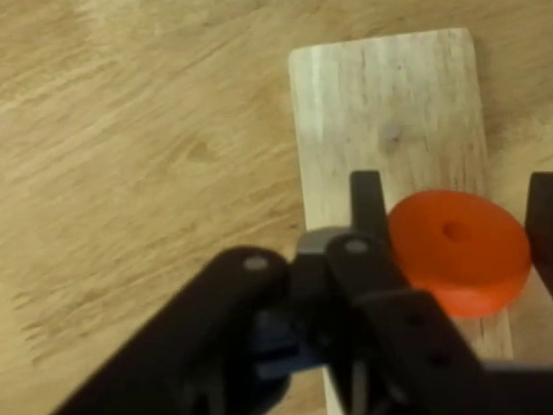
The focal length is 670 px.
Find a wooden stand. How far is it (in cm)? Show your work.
Position in the image: (386, 107)
Endpoints: (297, 139), (482, 116)
Size in the image = √((482 − 297)² + (139 − 116)²) = 186 px
True size ≈ 5.4 cm
Distance from the camera = focal length × true size / size in the image = 670 × 5.4 / 186 = 19.5 cm
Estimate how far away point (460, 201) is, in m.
0.163
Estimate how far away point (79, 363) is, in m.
0.203
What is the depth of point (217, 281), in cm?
11.3
